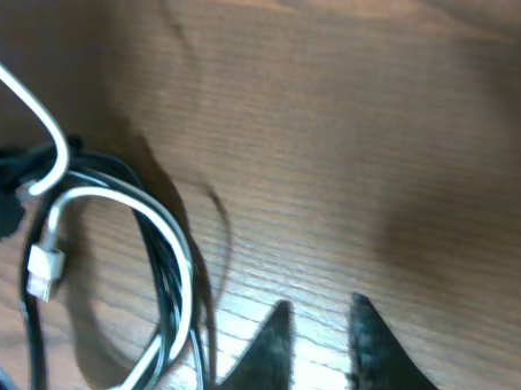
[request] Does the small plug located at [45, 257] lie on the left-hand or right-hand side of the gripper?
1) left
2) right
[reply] 1
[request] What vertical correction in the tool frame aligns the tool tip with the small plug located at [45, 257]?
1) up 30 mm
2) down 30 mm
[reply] 2
